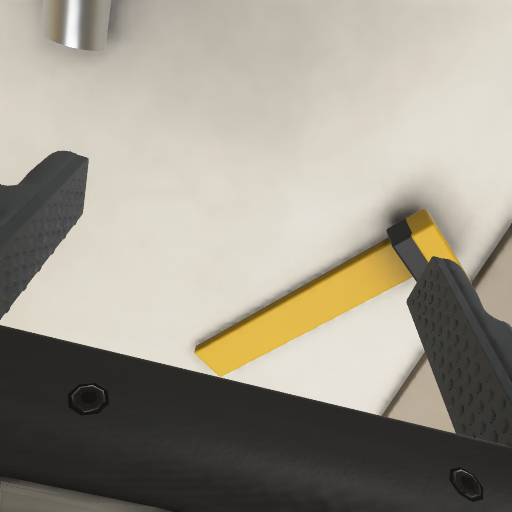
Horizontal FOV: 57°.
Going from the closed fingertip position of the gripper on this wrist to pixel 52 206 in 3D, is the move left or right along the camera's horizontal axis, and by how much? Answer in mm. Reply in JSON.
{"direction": "left", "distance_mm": 53}

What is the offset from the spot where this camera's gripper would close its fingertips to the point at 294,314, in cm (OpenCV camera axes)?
(2.4, 4.5, 15.5)

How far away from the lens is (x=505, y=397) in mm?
104

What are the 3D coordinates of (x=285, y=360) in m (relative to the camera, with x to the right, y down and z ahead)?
(0.021, 0.075, 0.340)

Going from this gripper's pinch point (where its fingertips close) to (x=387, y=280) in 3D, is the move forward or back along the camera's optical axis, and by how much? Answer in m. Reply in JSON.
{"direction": "forward", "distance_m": 0.138}

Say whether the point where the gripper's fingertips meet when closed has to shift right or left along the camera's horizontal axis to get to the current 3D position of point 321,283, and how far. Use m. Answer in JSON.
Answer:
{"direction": "right", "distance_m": 0.040}

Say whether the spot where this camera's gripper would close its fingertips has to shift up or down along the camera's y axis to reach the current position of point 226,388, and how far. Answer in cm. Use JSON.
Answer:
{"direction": "down", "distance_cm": 2.5}

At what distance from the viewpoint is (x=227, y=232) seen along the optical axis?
11.29 inches

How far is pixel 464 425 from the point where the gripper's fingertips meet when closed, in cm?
7.9

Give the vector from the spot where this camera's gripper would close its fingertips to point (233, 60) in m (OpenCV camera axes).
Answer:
(-0.012, -0.090, 0.082)

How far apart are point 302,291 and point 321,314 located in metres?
0.022

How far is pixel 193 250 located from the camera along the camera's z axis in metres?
0.295

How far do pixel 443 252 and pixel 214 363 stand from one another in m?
0.171

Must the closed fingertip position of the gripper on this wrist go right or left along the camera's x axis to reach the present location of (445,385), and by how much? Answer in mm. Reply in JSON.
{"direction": "right", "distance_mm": 49}

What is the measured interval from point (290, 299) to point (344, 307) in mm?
35

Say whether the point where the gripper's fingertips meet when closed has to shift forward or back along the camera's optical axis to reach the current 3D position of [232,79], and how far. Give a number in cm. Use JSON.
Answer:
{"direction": "forward", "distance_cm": 8.7}

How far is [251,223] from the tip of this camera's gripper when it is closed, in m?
0.131

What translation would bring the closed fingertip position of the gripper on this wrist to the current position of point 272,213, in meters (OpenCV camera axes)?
(0.009, -0.018, 0.126)

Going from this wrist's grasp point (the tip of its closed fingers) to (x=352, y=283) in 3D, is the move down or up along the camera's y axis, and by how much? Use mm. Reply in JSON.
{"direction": "down", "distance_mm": 24}

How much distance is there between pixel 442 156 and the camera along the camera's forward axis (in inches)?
10.08
